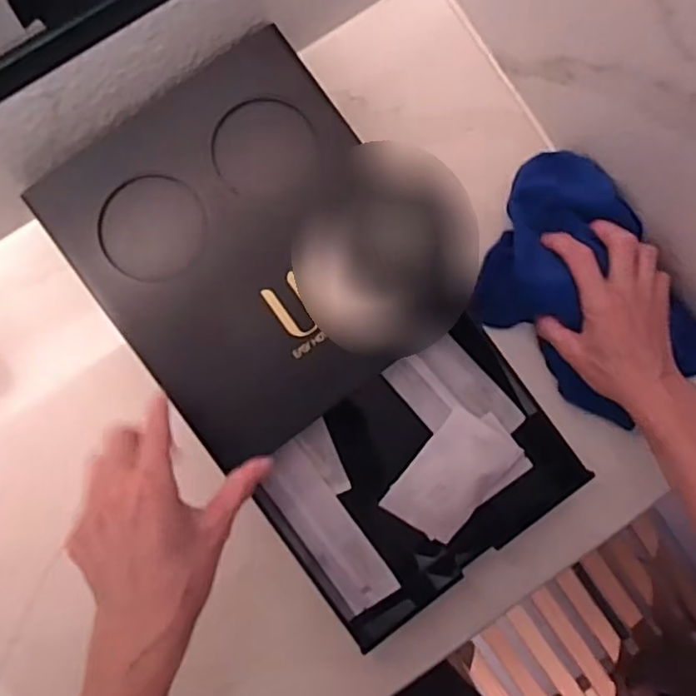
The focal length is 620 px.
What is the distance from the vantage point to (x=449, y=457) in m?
0.48

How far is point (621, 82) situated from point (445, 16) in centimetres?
19.5

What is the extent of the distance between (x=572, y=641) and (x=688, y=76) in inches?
29.69

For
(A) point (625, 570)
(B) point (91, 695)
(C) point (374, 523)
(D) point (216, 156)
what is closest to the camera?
(B) point (91, 695)

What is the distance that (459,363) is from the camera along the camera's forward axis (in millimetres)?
508

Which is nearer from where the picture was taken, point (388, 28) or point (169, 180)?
point (169, 180)

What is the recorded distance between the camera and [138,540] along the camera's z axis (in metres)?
0.34

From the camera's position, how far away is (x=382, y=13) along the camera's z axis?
55.5 cm

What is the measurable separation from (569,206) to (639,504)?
0.27m

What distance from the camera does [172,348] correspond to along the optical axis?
1.482 ft

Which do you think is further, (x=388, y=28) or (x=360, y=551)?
(x=388, y=28)

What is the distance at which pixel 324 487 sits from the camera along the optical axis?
497 millimetres

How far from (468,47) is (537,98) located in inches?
3.18

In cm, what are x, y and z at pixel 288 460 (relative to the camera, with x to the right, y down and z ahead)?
(-4.8, 9.0, 49.2)

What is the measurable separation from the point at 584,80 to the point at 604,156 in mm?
63

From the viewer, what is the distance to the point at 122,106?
1.503 feet

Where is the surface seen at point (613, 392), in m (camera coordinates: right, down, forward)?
(0.200, 0.034, 0.465)

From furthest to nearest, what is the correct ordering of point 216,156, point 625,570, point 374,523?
point 625,570 > point 374,523 > point 216,156

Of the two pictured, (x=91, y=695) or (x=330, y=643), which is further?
(x=330, y=643)

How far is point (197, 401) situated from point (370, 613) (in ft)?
0.73

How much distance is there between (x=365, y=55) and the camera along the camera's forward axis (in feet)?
1.81

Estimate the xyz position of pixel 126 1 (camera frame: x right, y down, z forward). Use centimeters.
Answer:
(-7.4, -11.7, 20.7)

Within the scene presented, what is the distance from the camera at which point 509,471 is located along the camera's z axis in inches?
19.47
